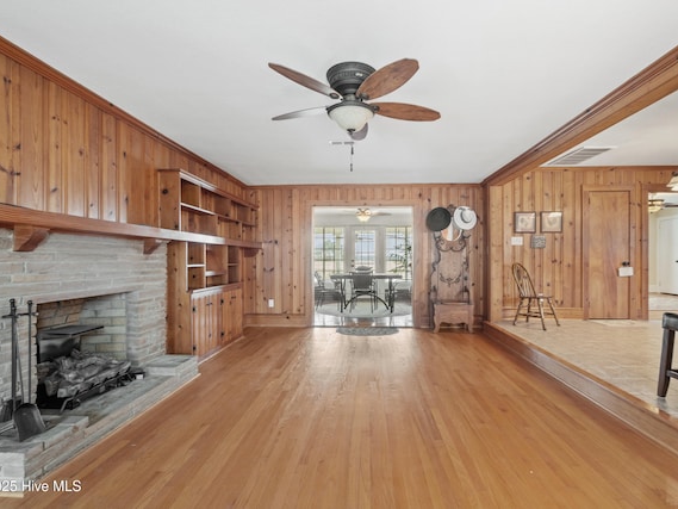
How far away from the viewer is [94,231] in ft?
7.98

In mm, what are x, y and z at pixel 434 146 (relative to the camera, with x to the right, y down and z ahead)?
(1055, -1191, 3668)

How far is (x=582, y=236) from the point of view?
500cm

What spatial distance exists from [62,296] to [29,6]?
168 cm

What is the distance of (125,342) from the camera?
3.09 m

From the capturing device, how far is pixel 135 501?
1635mm

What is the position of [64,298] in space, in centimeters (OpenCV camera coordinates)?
(-187, 30, 241)

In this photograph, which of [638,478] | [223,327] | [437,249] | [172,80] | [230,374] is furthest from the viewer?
[437,249]

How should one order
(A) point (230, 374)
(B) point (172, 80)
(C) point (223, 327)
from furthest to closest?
(C) point (223, 327) → (A) point (230, 374) → (B) point (172, 80)

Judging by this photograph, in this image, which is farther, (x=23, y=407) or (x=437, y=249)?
(x=437, y=249)

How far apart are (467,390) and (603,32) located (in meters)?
2.61

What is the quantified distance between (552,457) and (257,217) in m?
4.99

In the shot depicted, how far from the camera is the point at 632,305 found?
4.87 meters

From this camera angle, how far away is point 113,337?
10.1 ft

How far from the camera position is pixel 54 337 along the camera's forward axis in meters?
2.55

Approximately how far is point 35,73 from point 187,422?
2.47m

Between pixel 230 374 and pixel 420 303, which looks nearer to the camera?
pixel 230 374

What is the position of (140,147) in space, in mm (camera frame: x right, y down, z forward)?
(-1844, -1000, 3253)

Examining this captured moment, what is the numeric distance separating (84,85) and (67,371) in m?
2.03

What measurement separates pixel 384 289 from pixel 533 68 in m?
6.87

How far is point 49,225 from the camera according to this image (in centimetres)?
207

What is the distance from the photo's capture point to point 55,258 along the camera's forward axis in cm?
236

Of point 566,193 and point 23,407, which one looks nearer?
point 23,407
